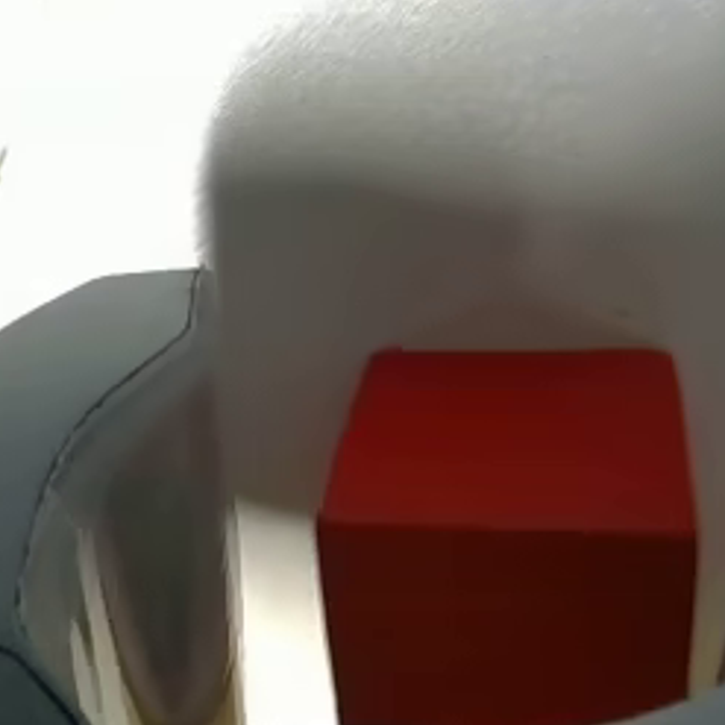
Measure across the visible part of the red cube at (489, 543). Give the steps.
Physical size ≈ 3.9 cm
Edge pixels: (318, 543), (694, 543)
Size in the image = 694 - 318 = 376 px
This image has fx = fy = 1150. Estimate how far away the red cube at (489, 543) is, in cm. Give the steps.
Distance from the camera = focal length * physical size / size in the image = 1150 * 3.9 / 376 = 11.9 cm
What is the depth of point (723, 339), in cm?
14.5
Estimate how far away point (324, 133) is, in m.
0.146
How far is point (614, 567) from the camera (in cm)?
11.9
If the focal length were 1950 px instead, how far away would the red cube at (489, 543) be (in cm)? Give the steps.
Distance from the camera = focal length * physical size / size in the image = 1950 * 3.9 / 376 = 20.2 cm
